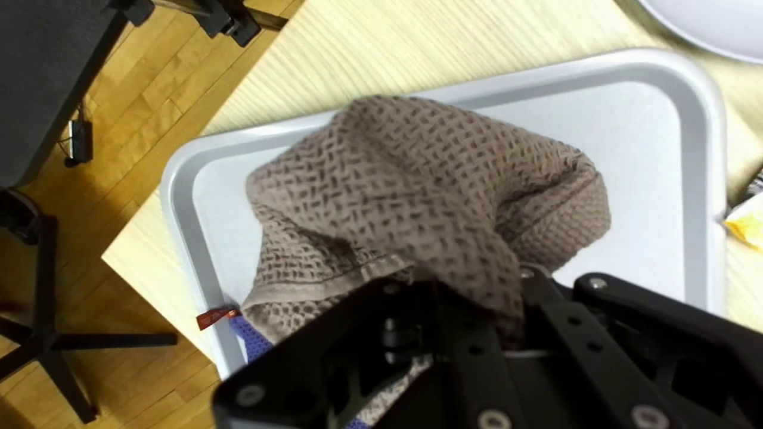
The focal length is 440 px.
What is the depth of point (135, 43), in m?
1.125
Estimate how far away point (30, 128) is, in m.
0.306
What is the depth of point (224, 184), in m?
0.365
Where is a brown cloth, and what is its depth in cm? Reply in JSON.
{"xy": [425, 188], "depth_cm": 12.8}
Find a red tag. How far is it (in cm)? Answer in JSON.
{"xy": [205, 319], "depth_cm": 37.6}
